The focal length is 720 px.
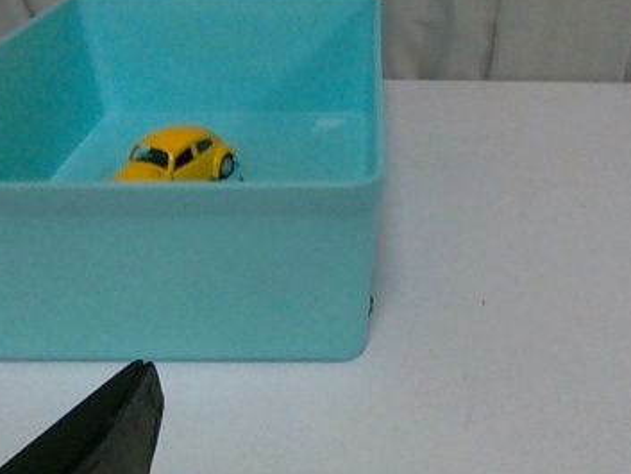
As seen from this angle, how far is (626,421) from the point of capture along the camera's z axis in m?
0.332

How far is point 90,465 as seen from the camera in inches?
3.24

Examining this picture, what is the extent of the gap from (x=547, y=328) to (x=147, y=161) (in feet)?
0.919

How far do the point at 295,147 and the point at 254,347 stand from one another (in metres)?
0.253

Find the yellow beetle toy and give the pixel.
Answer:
[179,152]

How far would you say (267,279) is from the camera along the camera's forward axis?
0.332 m

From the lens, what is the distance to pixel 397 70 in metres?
0.658

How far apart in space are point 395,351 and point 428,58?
1.149 feet

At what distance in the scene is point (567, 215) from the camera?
0.499 meters

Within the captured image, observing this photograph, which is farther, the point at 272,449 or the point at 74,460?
the point at 272,449

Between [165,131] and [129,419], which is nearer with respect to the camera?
[129,419]

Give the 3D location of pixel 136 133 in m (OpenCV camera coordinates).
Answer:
(-0.152, -0.089, 0.619)

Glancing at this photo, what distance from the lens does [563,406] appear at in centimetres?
34.0

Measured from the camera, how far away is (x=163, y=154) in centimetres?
49.5

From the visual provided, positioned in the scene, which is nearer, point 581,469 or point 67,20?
point 581,469

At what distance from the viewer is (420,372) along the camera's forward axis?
36.2cm

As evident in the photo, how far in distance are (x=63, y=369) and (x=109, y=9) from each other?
34.4cm

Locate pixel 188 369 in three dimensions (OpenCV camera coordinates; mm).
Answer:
(-64, 67, 368)

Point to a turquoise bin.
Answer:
[142,269]
